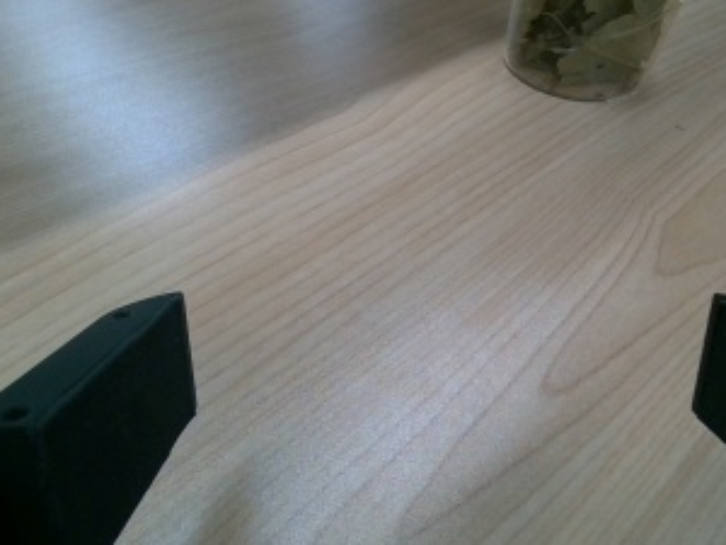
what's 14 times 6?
14 times 6 is 84.
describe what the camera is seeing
A light wood-grain tabletop with a clear container of dried green leaves at the top right, partly cut off, and two black gripper fingers at the lower edges.
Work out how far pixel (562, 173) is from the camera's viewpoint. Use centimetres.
21.5 cm
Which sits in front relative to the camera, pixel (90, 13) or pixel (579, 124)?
pixel (579, 124)
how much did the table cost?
Can't tell from the photo.
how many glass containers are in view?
Just one.
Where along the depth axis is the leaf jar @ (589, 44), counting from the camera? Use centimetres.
23.6 cm
